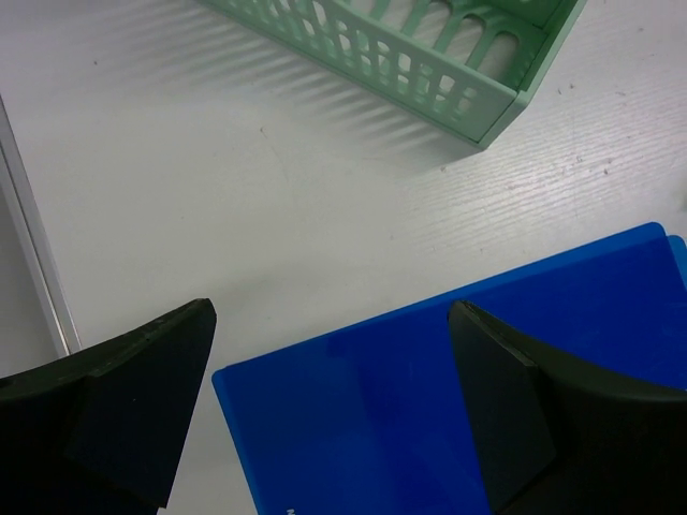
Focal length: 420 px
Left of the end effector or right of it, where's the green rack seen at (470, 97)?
Looks like right.
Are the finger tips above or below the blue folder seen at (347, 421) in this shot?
The finger tips appear above the blue folder seen at (347, 421) in the shot.
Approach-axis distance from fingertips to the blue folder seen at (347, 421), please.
Still 1.4cm.
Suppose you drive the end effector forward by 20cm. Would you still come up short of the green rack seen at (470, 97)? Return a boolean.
false
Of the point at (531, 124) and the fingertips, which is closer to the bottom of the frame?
The fingertips are nearer the bottom of the frame than the point at (531, 124).
